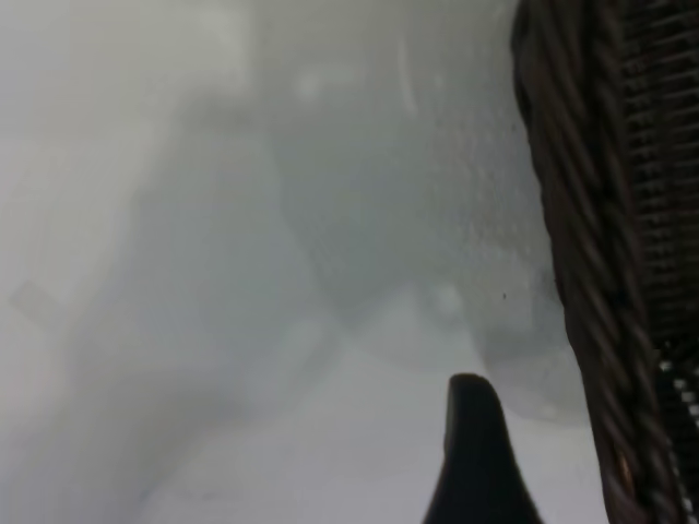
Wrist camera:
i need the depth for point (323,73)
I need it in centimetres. Around 22.2 cm
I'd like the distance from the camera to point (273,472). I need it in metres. Around 0.266 m
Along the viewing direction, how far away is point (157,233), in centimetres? Around 23.1 cm
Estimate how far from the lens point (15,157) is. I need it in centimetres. Around 21.9 cm
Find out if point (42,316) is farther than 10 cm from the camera Yes
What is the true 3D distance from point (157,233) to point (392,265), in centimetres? Around 8.4 cm
